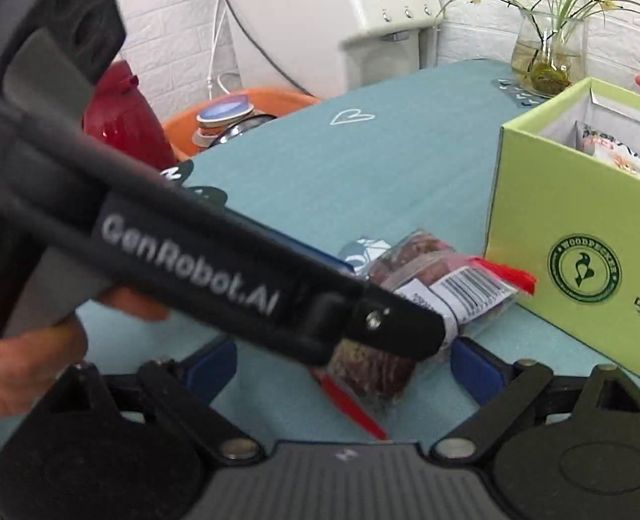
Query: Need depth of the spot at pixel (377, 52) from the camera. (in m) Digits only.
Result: 0.585
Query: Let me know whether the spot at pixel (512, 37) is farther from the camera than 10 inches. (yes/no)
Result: Yes.
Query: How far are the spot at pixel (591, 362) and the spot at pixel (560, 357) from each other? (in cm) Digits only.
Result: 1.8
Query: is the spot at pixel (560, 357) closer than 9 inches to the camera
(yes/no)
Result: Yes.
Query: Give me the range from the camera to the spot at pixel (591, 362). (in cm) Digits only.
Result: 13.7
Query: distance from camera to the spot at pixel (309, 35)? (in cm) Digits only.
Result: 57.7
